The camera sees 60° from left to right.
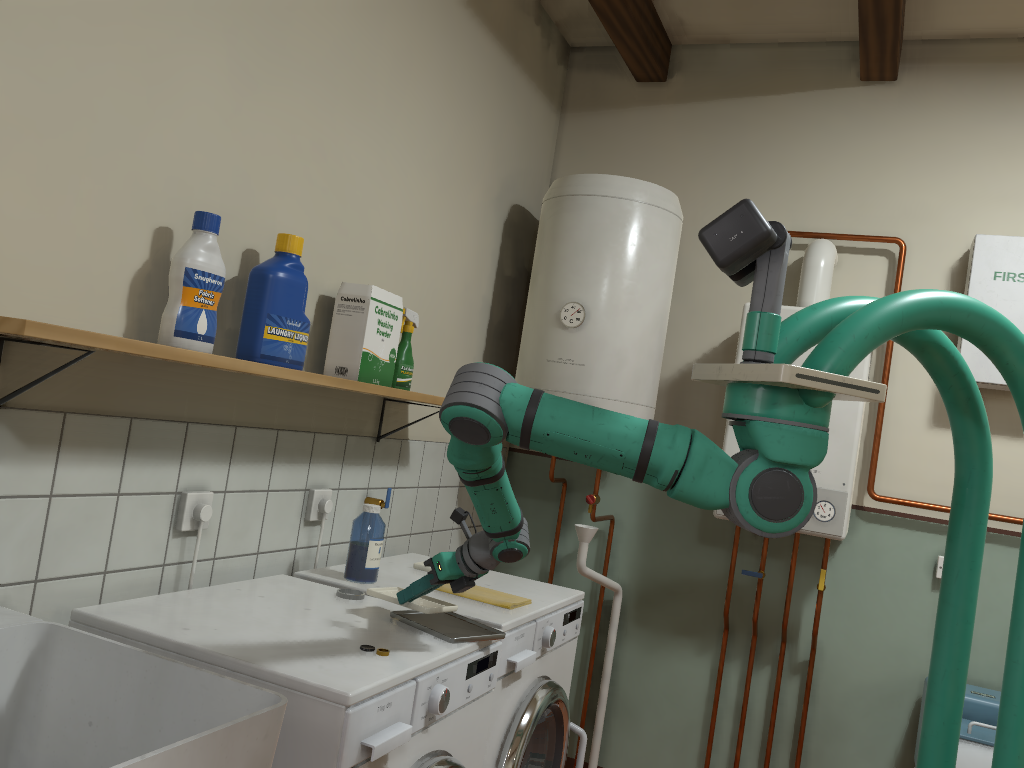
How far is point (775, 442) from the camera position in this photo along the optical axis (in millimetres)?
1224

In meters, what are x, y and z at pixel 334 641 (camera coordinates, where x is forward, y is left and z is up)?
(1.583, 0.316, -0.458)

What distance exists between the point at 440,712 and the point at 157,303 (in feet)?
3.053

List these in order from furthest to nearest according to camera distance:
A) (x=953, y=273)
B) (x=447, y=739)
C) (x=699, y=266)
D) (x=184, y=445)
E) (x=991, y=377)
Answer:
(x=699, y=266)
(x=953, y=273)
(x=991, y=377)
(x=184, y=445)
(x=447, y=739)

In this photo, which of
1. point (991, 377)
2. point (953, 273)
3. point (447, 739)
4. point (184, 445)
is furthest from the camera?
point (953, 273)

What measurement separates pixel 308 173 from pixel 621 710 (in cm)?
217.3

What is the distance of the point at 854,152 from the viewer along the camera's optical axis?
10.077 feet

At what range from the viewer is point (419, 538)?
9.298ft

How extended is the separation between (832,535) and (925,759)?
121.6cm

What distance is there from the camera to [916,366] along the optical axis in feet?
9.623

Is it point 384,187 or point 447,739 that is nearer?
point 447,739

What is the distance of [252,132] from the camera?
6.212 feet

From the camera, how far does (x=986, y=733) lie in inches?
96.69

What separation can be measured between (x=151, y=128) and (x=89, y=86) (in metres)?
0.147

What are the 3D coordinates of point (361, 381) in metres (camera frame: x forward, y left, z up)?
(2.137, 0.362, 0.006)

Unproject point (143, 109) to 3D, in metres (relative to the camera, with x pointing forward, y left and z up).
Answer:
(1.620, 0.671, 0.500)

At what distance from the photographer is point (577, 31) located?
336.7 cm

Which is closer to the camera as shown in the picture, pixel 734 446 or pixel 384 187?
pixel 384 187

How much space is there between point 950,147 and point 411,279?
6.080ft

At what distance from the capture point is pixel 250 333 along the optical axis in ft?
6.013

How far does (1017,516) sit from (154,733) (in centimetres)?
257.6

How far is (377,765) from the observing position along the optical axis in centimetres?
142.7

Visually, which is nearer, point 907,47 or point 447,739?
point 447,739
